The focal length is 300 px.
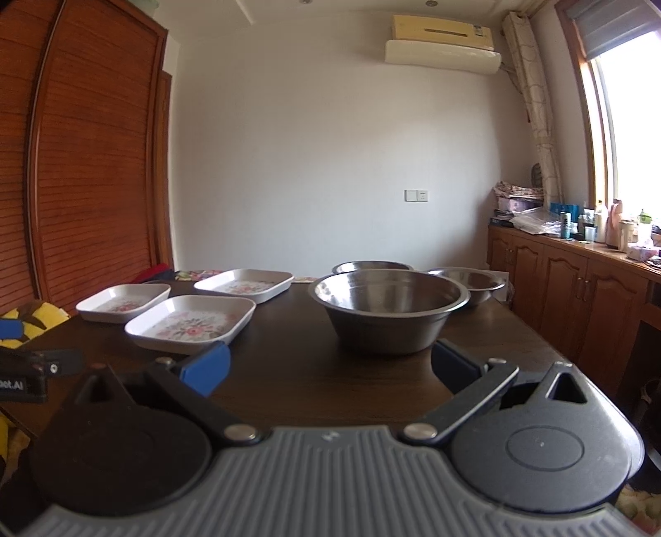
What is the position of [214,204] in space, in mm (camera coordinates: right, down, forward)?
(-917, -532, 2211)

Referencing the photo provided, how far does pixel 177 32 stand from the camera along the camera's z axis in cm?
170.4

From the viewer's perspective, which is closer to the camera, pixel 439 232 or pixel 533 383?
pixel 533 383

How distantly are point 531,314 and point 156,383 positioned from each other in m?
1.878

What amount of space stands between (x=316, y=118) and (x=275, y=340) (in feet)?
6.783

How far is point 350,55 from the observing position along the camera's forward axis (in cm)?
187.7

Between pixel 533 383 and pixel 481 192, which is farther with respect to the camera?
pixel 481 192

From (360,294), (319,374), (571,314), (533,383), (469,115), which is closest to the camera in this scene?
(533,383)

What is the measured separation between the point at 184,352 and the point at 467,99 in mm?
2431

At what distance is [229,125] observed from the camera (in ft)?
6.758

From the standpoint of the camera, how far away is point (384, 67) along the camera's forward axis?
1.883 m

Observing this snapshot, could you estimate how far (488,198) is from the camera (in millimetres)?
2050

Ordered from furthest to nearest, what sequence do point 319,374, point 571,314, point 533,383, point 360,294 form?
point 571,314 > point 360,294 > point 319,374 > point 533,383

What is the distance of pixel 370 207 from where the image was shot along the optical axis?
2143 millimetres

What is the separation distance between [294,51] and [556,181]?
2116 mm

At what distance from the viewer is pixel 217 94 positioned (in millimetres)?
2002

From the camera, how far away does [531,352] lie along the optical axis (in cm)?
27.5

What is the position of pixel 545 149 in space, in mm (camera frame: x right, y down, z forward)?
(1423, -828, 1561)

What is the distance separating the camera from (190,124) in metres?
2.070

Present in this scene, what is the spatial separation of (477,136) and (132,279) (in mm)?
2369

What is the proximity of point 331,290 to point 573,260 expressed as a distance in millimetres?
1364

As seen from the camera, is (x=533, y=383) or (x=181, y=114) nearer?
(x=533, y=383)

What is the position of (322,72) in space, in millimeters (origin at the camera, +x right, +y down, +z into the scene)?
(-81, -1494, 1925)
